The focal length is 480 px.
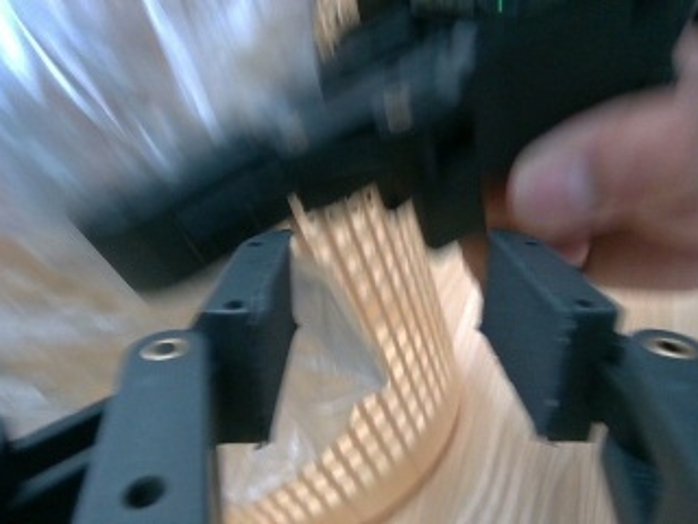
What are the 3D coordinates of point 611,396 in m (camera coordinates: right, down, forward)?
(0.041, 0.021, 0.072)

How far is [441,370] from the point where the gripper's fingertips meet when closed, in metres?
0.162

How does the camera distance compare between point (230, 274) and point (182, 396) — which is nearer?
point (182, 396)

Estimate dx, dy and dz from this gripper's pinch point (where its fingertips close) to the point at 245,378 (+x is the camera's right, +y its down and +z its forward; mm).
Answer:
(-28, 12, -32)

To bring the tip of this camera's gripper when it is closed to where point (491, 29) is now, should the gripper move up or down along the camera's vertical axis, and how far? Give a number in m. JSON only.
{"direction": "up", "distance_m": 0.060}

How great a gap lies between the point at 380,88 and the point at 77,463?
10.0 centimetres

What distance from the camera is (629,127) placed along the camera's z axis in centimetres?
10.6

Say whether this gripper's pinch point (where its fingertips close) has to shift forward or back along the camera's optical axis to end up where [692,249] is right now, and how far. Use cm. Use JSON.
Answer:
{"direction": "forward", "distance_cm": 2.7}

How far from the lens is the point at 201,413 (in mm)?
61

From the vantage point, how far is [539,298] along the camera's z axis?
0.082m

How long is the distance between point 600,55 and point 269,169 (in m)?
0.081

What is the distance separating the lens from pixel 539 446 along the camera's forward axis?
0.247 m

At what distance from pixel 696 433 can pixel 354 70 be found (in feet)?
0.375

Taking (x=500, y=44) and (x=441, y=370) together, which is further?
(x=441, y=370)

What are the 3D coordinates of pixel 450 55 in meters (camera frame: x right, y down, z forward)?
(0.025, -0.051, 0.115)

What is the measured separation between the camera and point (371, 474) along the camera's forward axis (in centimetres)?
24.3

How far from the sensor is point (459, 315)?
0.378m

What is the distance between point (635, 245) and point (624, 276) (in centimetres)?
1.3

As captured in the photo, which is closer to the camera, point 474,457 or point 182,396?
point 182,396

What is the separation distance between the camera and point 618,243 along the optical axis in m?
0.144

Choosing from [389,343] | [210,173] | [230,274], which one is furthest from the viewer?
[389,343]

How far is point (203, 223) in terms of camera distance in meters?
0.120

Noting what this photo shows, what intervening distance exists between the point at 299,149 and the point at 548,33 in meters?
0.063

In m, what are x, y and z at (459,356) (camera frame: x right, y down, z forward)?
(0.078, 0.067, 0.335)

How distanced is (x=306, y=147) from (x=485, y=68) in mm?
47

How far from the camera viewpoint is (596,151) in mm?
109

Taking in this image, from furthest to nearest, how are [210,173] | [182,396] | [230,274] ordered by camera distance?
1. [210,173]
2. [230,274]
3. [182,396]
